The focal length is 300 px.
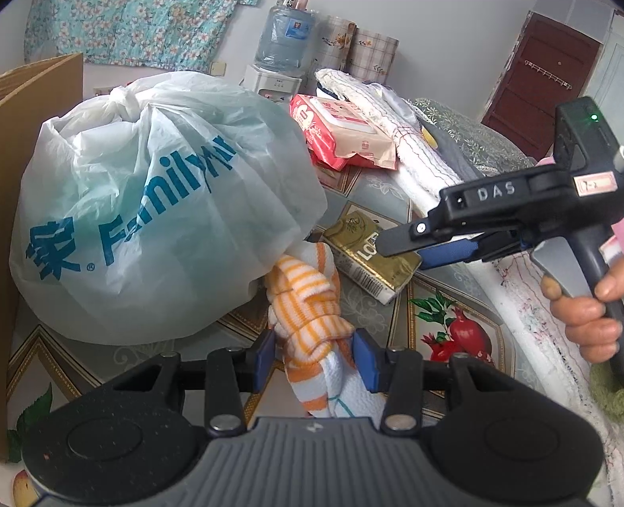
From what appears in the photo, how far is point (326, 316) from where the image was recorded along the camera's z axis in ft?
0.450

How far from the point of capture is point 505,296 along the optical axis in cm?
25.8

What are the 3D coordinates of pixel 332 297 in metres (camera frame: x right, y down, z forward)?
(0.010, 0.022, 0.148)

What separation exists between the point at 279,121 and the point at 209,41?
1.603 meters

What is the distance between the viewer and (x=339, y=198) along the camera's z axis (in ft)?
1.056

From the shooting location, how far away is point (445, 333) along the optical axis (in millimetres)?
226

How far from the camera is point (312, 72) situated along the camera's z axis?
4.970 feet

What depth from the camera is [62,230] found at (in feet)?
0.314

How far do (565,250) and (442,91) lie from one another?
2.337 meters

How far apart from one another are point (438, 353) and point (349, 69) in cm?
179.7

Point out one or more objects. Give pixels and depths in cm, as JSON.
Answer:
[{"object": "orange-striped cloth", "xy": [306, 313], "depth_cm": 13.8}]

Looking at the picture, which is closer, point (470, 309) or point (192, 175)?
point (192, 175)

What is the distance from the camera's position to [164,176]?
0.119 m

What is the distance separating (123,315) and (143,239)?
3.5 cm

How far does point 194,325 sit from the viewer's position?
0.452 feet

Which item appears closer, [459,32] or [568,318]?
[568,318]

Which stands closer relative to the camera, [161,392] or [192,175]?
[161,392]

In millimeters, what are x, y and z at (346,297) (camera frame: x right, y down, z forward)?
(26, 33, 219)
